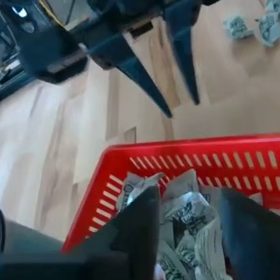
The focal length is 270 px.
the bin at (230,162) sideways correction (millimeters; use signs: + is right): 32
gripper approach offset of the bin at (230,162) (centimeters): 6.4
